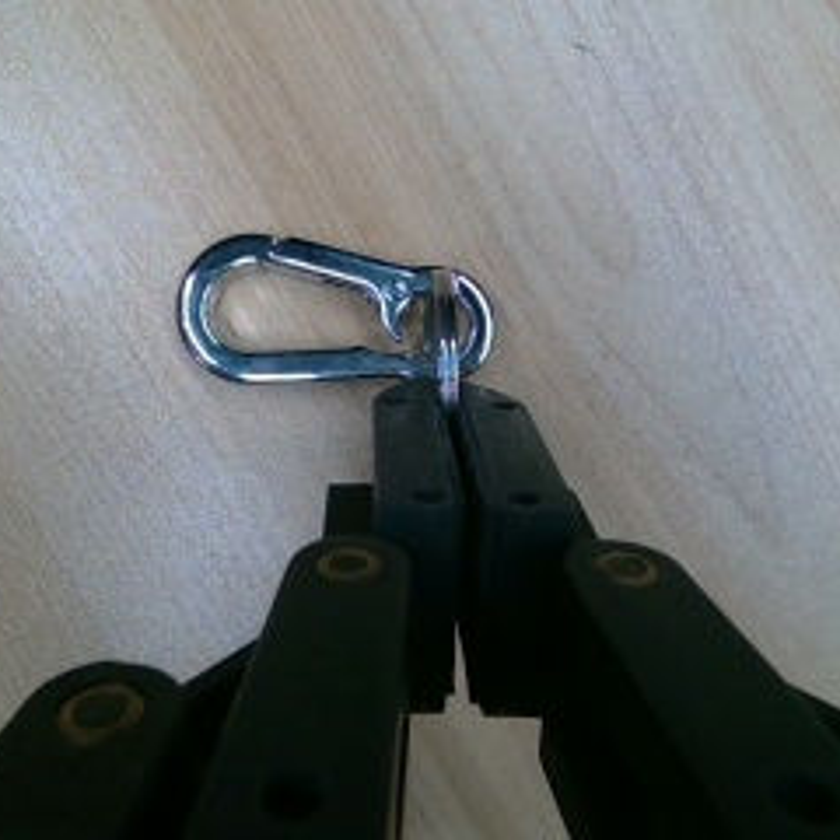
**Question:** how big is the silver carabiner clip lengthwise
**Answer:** 49 mm

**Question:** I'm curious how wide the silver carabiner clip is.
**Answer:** 20 mm

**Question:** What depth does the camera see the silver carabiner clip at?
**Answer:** 115 mm

